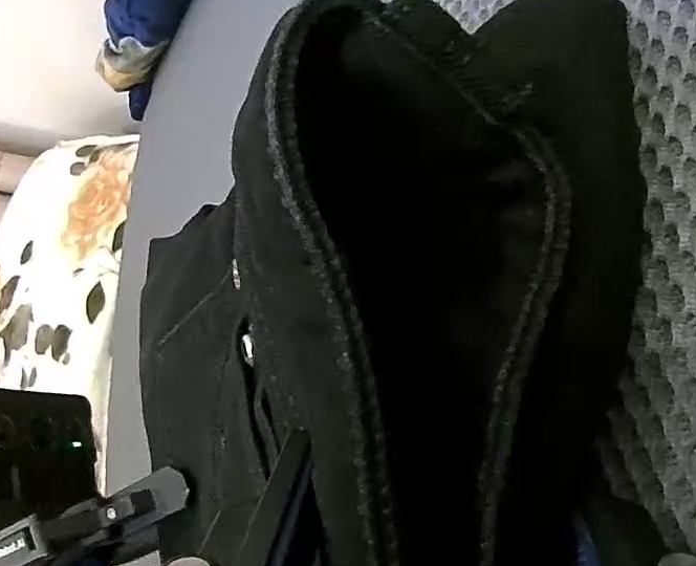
How far does pixel (321,464) lie from the point of view of this shot? I need it in cm. A rough figure will do. Number only. 9
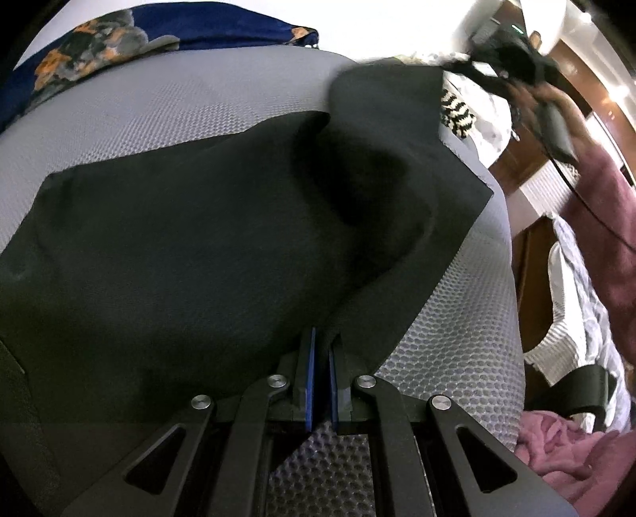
How far does pixel (307,464) lie from the point of view of this shot? I need it in cm. A rough figure will do. Number only. 9
